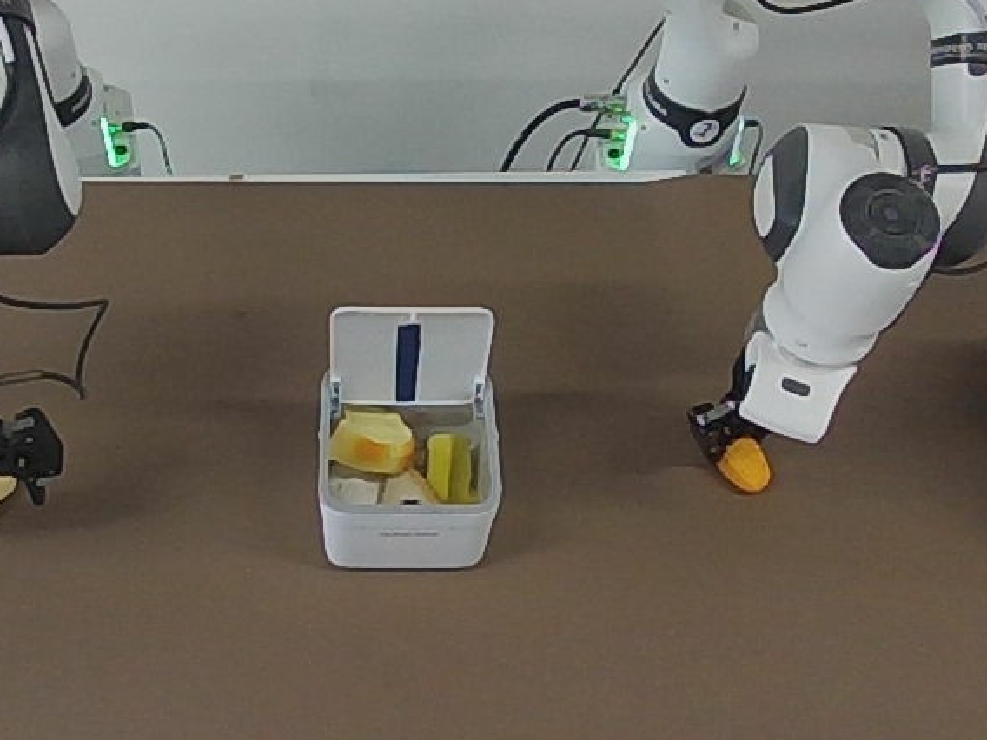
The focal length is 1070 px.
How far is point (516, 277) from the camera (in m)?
1.167
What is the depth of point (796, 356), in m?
0.811
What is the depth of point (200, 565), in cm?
95.5
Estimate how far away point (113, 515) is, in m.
0.983
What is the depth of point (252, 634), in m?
0.918
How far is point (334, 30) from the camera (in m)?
1.826
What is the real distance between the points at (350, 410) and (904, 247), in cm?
46.4
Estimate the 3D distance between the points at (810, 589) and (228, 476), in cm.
53.9
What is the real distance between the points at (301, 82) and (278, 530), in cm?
115.4
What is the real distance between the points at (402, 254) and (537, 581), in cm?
40.6
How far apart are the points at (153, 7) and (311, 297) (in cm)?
87.9
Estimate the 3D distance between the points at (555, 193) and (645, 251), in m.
0.130
